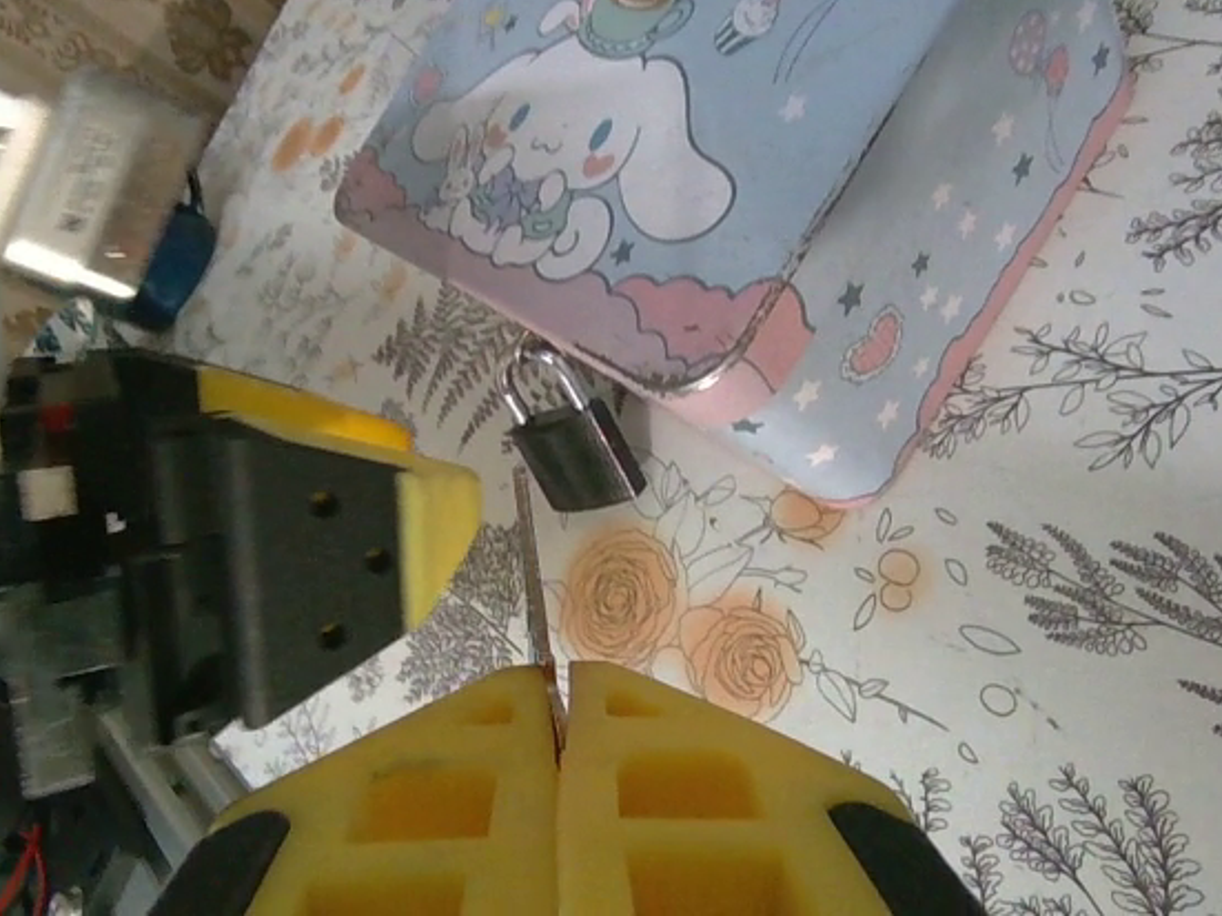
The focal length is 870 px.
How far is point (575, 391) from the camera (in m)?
0.229
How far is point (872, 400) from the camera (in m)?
0.176
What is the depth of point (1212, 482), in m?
0.157
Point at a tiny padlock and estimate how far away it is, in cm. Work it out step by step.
Position in the image: (579, 460)
Endpoints: (521, 451), (604, 404)
Size in the image = √((604 − 521)² + (451 − 404)²) = 95 px
Real size ≈ 2.7 cm
Distance from the camera = focal length × real size / size in the image = 870 × 2.7 / 95 = 24.7 cm
